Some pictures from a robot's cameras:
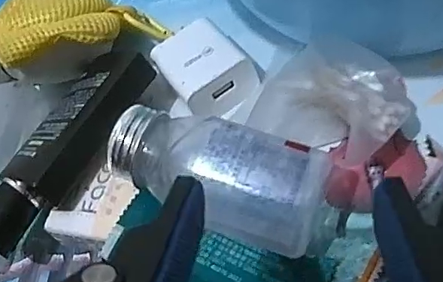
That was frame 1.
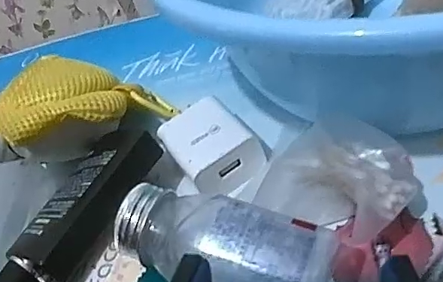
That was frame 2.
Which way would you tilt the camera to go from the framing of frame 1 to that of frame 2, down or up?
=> up
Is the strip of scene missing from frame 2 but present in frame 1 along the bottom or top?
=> bottom
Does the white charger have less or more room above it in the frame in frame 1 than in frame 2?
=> less
